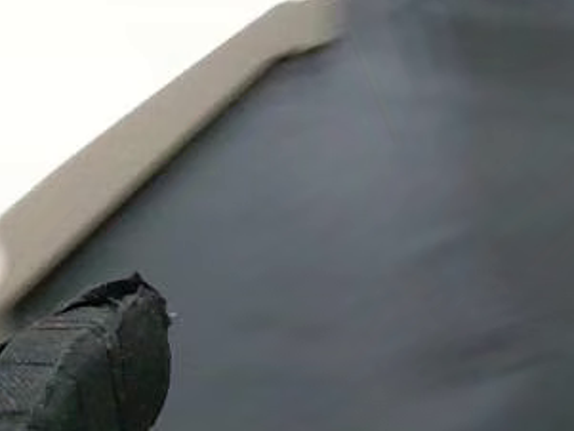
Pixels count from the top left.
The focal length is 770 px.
Question: Is the spot at pixel x=77, y=386 nearer to the camera than the spot at pixel x=376, y=86, or the other way round?
Answer: spot at pixel x=77, y=386

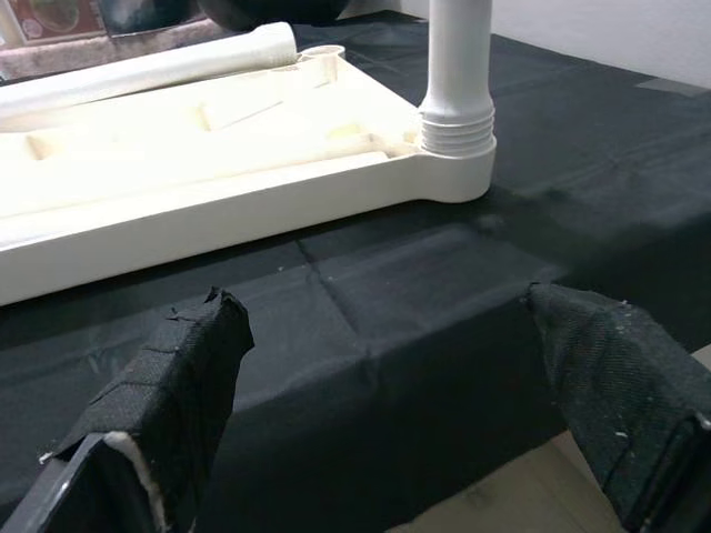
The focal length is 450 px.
Question: Is the spot at pixel x=670, y=171 nearer to the camera than the spot at pixel x=84, y=327, or the other way round?
Answer: spot at pixel x=84, y=327

